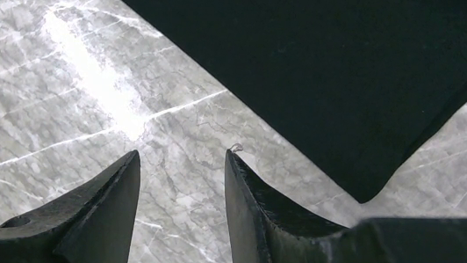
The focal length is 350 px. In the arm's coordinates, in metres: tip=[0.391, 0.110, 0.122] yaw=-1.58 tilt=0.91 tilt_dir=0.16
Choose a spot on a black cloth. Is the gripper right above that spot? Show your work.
Black cloth: at (325, 13)
Going straight down, the gripper lands at: (218, 144)
Gap right in the picture ≈ 0.074 m
Gap up in the picture ≈ 0.091 m
Picture right, in the arm's axes = (cos(yaw), sin(yaw)) = (cos(-1.58), sin(-1.58)) = (-0.009, -1.000)
Picture up, in the arm's axes = (-sin(yaw), cos(yaw)) = (1.000, -0.009)
Move = gap right * picture right + gap up * picture up = 0.074 * (-0.009, -1.000) + 0.091 * (1.000, -0.009) = (0.090, -0.075) m
Target = tip + move = (0.391, 0.110) + (0.090, -0.075) = (0.481, 0.035) m
Length of the move = sqrt(0.090^2 + (-0.075)^2) = 0.117 m
Lined up (within 0.02 m)? 0.117 >= 0.02, so no
